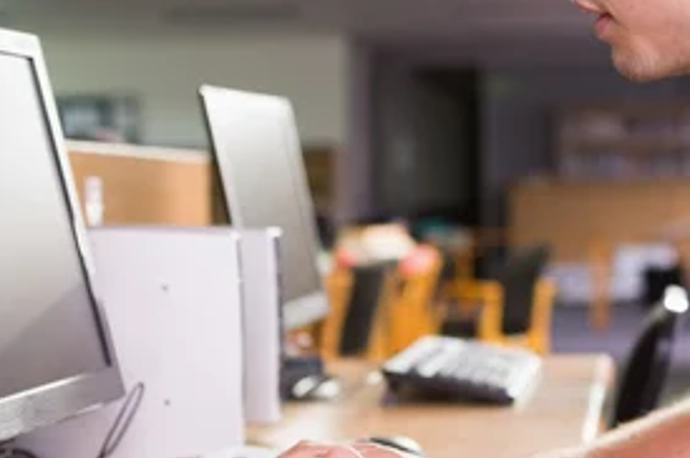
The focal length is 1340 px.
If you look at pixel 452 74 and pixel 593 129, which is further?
pixel 452 74

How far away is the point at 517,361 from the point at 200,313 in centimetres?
88

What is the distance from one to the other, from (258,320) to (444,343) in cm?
66

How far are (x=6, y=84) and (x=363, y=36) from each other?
1197cm

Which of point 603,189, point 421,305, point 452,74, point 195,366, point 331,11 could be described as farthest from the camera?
point 452,74

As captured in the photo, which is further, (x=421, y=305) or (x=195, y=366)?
(x=421, y=305)

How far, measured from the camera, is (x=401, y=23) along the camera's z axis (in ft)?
40.0

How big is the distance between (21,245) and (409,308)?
15.2 ft

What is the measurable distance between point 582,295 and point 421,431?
12.2 m

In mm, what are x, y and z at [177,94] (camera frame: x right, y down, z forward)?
(-1604, -1300, 13131)

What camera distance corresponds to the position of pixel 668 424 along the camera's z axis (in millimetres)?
1371

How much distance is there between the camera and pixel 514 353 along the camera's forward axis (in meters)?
2.42

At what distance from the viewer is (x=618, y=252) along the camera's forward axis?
13.7m

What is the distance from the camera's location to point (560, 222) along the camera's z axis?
13.9 metres

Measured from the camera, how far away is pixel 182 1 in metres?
10.6

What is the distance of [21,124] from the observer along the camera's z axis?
1.33 metres

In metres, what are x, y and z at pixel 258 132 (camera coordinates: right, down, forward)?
(-0.15, -0.16, 2.29)

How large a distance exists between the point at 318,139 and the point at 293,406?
10.9m

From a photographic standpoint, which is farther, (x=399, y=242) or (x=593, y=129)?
(x=593, y=129)

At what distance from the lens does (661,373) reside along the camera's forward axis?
79.3 inches

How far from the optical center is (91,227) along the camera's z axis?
5.21ft

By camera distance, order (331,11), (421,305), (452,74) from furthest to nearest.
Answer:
(452,74) > (331,11) > (421,305)

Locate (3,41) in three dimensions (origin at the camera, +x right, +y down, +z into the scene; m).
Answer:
(-0.33, -0.18, 1.32)
